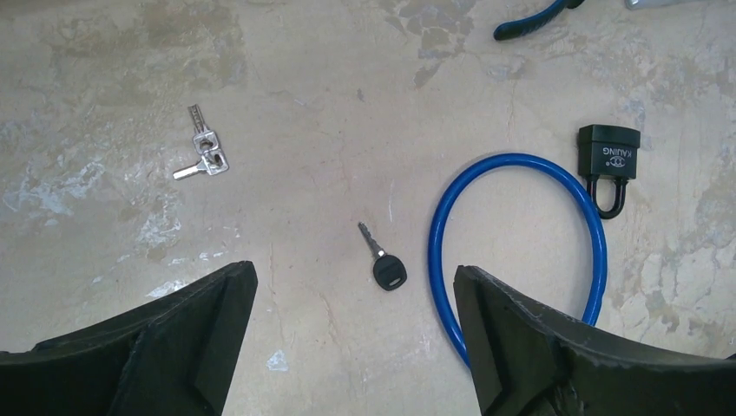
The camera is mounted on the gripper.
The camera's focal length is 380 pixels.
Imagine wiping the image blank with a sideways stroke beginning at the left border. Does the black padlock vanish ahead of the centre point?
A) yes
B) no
B
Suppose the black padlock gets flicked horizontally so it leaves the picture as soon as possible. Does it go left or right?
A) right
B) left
A
